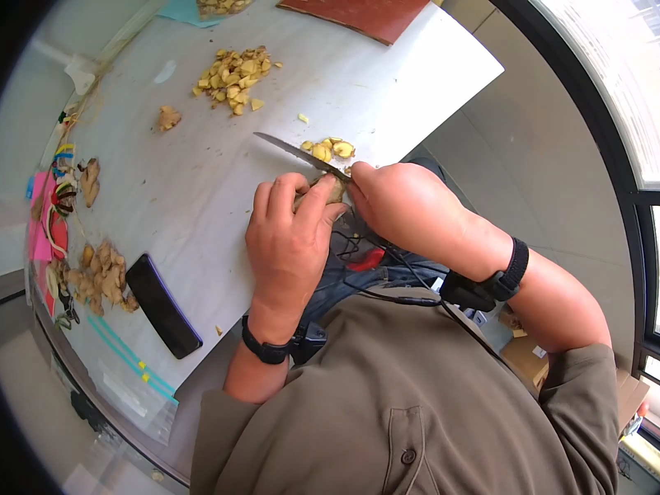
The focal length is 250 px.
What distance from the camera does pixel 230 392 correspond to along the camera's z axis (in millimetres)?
312

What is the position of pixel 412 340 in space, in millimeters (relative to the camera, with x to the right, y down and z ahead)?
(93, 108, 267)

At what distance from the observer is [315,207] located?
0.240 meters

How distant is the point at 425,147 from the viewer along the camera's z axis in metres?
0.992

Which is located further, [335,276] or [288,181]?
[335,276]

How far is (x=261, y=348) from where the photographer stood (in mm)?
290

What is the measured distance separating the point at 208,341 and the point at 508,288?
39.3 cm

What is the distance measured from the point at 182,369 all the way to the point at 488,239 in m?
0.472

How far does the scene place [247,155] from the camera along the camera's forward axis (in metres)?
0.298

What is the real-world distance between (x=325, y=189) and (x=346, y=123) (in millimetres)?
108

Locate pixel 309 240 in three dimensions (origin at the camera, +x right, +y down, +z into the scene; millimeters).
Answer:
(-20, -7, 241)

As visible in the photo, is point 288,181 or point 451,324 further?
point 451,324

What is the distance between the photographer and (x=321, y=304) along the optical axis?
51.3 cm

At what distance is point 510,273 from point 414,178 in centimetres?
13.2

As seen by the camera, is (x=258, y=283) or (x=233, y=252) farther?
(x=233, y=252)

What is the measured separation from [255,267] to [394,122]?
246mm

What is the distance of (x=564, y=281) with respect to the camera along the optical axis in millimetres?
175

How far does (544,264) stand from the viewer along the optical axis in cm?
18.9

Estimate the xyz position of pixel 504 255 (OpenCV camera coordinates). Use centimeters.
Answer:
(16.2, 0.8, 19.7)

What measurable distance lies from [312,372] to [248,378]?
0.322 feet

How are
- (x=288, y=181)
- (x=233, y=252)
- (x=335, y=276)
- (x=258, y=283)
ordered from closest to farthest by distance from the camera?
(x=288, y=181) < (x=258, y=283) < (x=233, y=252) < (x=335, y=276)

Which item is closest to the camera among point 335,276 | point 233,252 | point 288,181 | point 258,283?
point 288,181

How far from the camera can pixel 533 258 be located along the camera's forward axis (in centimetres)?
19.3
